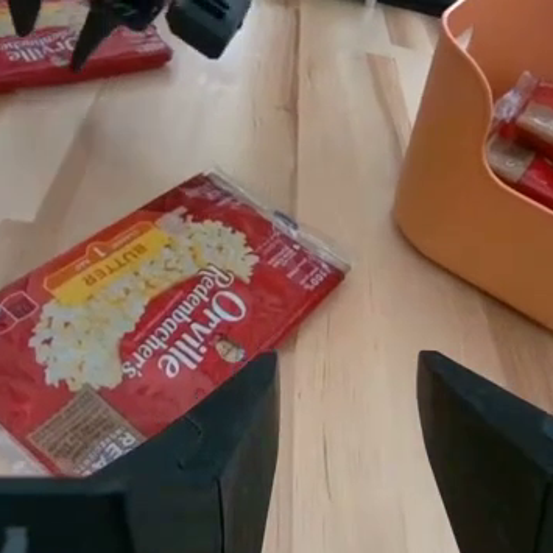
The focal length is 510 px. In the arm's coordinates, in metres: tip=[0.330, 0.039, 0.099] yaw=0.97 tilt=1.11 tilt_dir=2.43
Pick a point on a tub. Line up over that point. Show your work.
Tub: at (544, 268)
Going straight down, the gripper lands at: (273, 523)
Offset right in the picture ≈ 0.124 m
Offset up in the picture ≈ 0.116 m
Picture right, in the arm's axes = (cos(yaw), sin(yaw)) = (cos(0.97), sin(0.97)) = (0.565, 0.825)
Picture up, in the arm's axes = (-sin(yaw), cos(yaw)) = (-0.825, 0.565)
Move = offset right × picture right + offset up × picture up = 0.124 × (0.565, 0.825) + 0.116 × (-0.825, 0.565) = (-0.026, 0.168) m
New position = tip + move = (0.330, 0.039) + (-0.026, 0.168) = (0.304, 0.207) m
Distance to move = √((-0.026)² + 0.168²) = 0.170 m
Lined up to begin with (within 0.02 m)? 0.170 ≥ 0.02, so no
